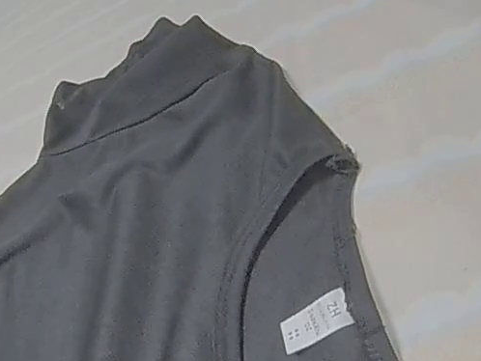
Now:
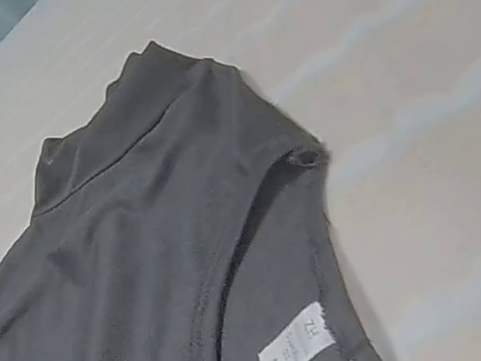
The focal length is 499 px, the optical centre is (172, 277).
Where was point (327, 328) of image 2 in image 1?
[348, 311]
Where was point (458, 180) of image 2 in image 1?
[466, 213]
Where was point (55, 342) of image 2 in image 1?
[64, 281]
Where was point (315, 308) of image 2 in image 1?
[338, 293]
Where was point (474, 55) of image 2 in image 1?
out of view
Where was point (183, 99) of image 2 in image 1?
[220, 80]
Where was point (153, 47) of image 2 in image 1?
[195, 22]
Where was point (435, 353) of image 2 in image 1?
[431, 346]
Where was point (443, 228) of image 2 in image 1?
[449, 249]
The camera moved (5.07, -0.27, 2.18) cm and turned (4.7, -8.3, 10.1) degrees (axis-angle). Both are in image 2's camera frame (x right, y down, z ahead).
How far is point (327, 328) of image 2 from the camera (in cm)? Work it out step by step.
In image 1: (348, 311)
Lens distortion: too large to triangulate
Estimated depth ~ 16.5 cm
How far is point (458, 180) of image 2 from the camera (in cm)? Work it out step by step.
In image 1: (466, 213)
Lens distortion: too large to triangulate
Estimated depth ~ 16.0 cm
